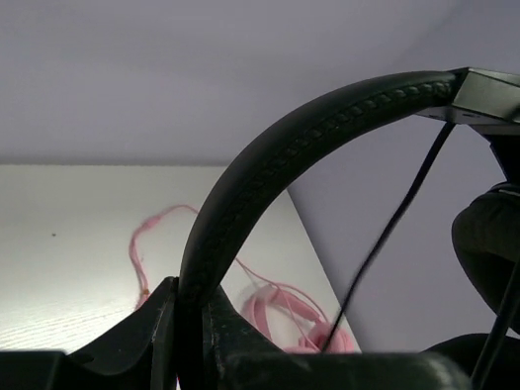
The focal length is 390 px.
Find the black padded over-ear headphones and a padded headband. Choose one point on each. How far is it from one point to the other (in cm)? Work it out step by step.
Black padded over-ear headphones: pixel (476, 98), depth ≈ 10.4 cm
Padded headband: pixel (329, 121), depth ≈ 9.9 cm
Difference in the image plane ≈ 4.3 cm
Depth difference = 10.4 − 9.9 = 0.5 cm
Total distance = √(difference in the image plane² + depth difference²) = √(4.3² + 0.5²) = 4.3 cm
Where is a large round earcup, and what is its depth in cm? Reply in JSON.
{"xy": [485, 230], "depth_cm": 13.6}
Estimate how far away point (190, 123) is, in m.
0.698
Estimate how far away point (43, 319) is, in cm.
53.8
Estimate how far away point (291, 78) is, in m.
0.685
